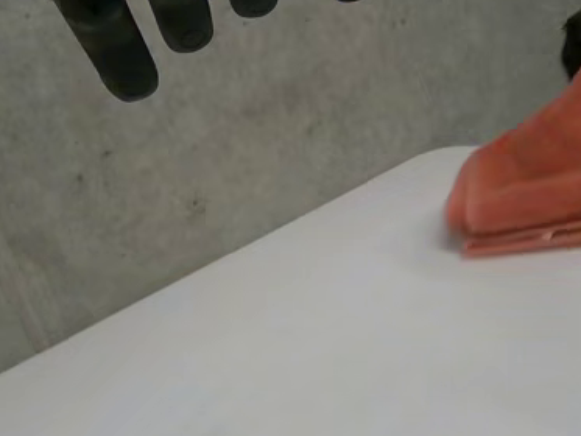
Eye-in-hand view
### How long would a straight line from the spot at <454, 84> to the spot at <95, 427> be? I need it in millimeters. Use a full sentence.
distance from the spot at <454, 84> to the spot at <95, 427> is roughly 802 millimeters

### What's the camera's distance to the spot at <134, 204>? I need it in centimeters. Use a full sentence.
From the lens, the spot at <134, 204> is about 72.0 centimeters away.

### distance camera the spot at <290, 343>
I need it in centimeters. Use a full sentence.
Measured from the camera, the spot at <290, 343> is 50.2 centimeters away.

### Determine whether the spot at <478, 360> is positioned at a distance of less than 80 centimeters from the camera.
Yep.

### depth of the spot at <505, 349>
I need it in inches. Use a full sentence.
From the lens, the spot at <505, 349> is about 15.6 inches away.

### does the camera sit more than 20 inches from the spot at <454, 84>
Yep.

